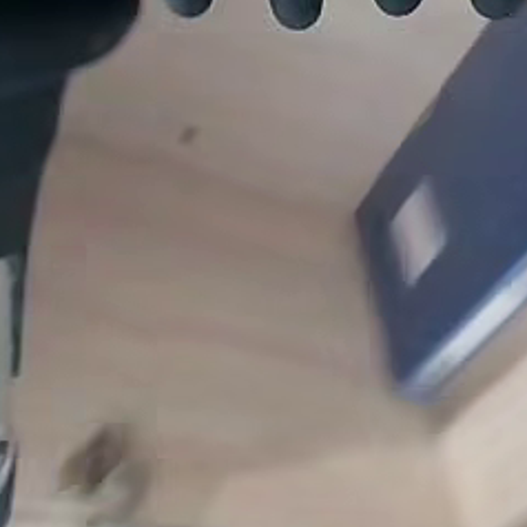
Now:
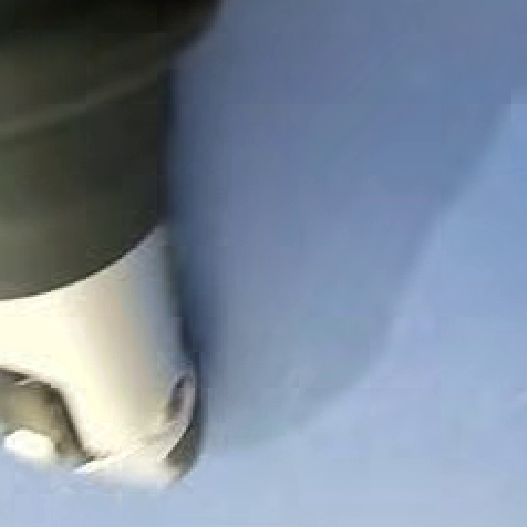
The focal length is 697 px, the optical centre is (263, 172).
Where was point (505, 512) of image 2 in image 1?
out of view
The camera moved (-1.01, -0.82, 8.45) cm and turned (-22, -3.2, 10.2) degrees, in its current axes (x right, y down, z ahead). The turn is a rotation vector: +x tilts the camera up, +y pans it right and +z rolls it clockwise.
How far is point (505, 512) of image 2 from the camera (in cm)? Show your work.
Same point in image 1: out of view, so can't triangulate
Depth by eye ≈ 12.9 cm
